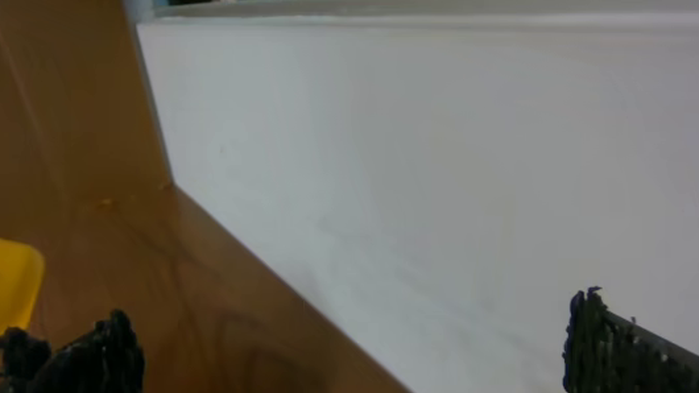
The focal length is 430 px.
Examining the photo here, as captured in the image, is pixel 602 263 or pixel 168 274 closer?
pixel 602 263

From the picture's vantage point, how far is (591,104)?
221mm

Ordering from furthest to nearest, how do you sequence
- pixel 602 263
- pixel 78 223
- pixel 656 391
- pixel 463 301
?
pixel 78 223, pixel 463 301, pixel 602 263, pixel 656 391

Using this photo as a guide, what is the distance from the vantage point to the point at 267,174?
1.871 ft

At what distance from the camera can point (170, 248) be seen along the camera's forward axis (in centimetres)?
74.1

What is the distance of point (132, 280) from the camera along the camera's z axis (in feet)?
2.173

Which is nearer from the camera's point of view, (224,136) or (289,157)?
(289,157)

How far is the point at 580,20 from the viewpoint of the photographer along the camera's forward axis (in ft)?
0.698

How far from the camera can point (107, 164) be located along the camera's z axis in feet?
2.923

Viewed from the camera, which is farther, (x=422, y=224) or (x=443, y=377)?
(x=443, y=377)

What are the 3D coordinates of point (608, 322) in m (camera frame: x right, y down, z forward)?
(0.049, 0.024, 0.081)

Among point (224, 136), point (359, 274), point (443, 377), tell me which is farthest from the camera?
point (224, 136)

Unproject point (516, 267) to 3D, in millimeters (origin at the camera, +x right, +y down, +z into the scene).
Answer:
(114, 48, 294)

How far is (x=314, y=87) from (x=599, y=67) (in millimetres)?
263

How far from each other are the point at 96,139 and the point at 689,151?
37.63 inches

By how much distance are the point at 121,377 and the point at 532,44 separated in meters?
0.241

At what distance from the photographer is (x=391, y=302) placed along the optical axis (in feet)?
1.414

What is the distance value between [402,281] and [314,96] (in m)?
0.198

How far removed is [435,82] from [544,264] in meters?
0.141

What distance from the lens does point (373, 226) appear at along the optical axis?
41.2 centimetres

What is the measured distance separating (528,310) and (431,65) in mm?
183

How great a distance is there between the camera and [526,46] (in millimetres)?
238

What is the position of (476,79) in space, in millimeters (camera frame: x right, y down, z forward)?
(80, -74, 271)
